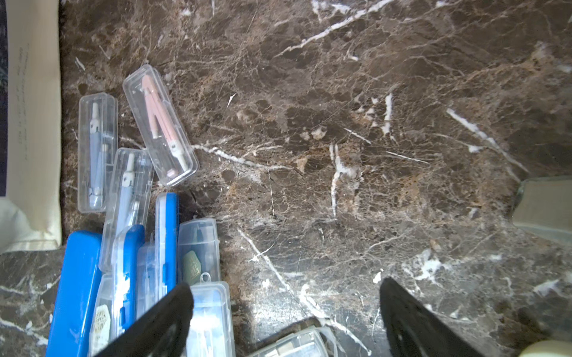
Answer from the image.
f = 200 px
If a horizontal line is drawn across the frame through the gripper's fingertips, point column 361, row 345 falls below it.
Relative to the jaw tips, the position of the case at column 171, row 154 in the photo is higher.
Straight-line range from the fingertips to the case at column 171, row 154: 0.202 meters.
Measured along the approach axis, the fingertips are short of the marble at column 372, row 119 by 0.145 meters.
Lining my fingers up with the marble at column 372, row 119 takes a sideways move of 0.088 meters to the right.
